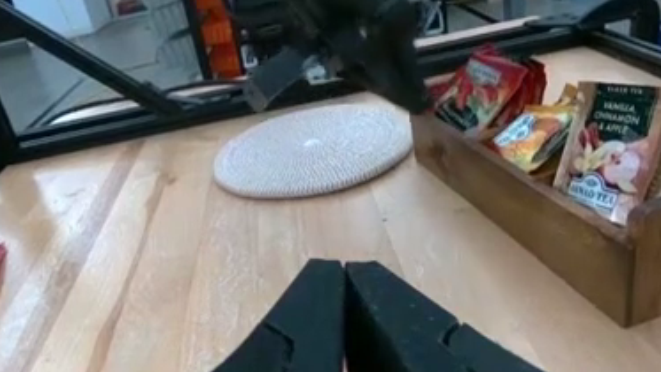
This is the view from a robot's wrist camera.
For the log: distance between the point at <642, 137> and the point at <415, 195>, in cm?
Answer: 18.6
Are the camera and the point at <240, 0> separated by more than 100 cm? (yes/no)
Answer: no
Of the point at <412, 332> and the point at <422, 43>, which is a longer way from the camera?
Answer: point at <422, 43>
Now find how far the point at <151, 349> is from the point at <412, 332>. Answer in cm.
Answer: 30.1
So how far away from us is the point at <642, 137> in this picture, in cm?
Answer: 30.0
Need the farther of the point at <151, 349> and the point at <275, 218> from the camera.
Answer: point at <275, 218>
